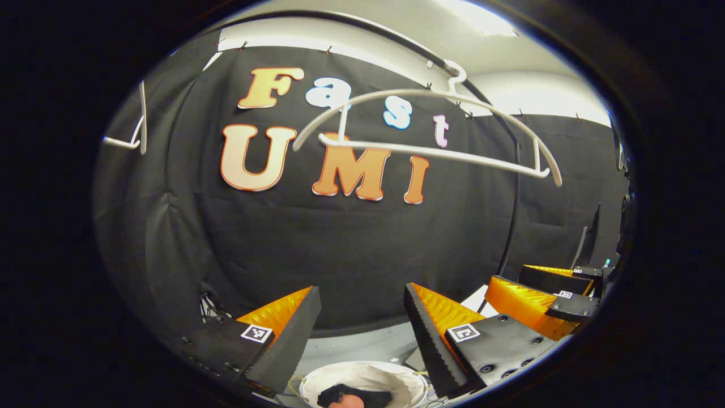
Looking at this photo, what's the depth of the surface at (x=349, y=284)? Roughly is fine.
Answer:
84 cm
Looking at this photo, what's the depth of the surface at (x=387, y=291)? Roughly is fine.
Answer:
87 cm
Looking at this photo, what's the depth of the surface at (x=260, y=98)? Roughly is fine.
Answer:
56 cm
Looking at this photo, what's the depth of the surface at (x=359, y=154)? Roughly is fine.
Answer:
75 cm
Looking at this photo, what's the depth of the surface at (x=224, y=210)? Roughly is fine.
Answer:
61 cm
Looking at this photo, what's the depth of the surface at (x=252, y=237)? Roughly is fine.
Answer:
67 cm
